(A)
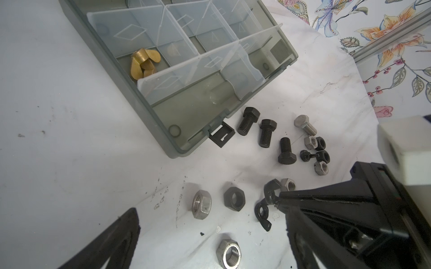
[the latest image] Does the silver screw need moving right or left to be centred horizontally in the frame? left
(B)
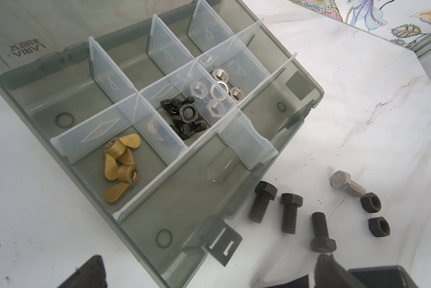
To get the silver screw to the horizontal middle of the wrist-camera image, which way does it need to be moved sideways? left
